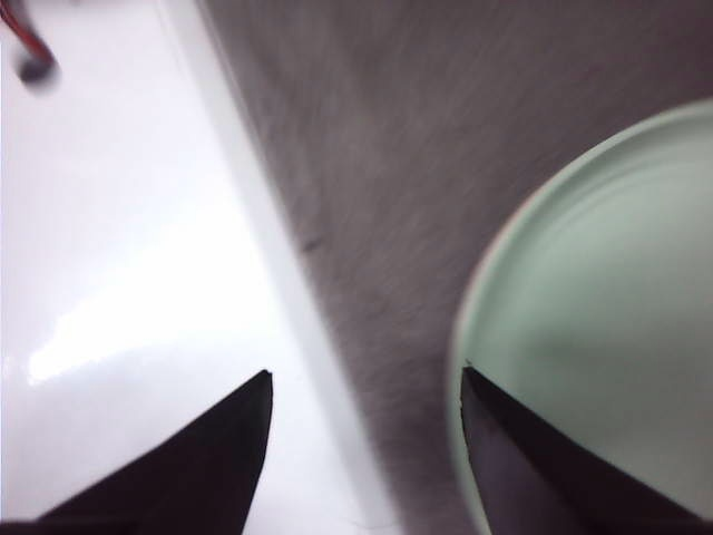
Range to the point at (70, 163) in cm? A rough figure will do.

Around 24 cm.

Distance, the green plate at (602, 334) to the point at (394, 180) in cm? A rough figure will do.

Around 11 cm.

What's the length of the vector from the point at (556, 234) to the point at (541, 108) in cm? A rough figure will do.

Around 6 cm.

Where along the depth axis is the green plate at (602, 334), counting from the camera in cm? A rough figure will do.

Around 21 cm.

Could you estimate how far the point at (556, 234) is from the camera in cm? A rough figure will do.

Around 22 cm.

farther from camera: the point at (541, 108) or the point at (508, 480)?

The point at (541, 108).

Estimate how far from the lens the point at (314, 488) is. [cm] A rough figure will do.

Around 23 cm.

